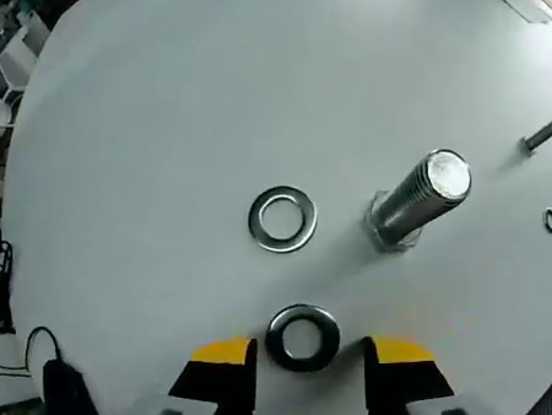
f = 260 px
Jaw opening for the washer at (281, 193)? 37 mm
Say the depth of the washer at (281, 193). 141 mm
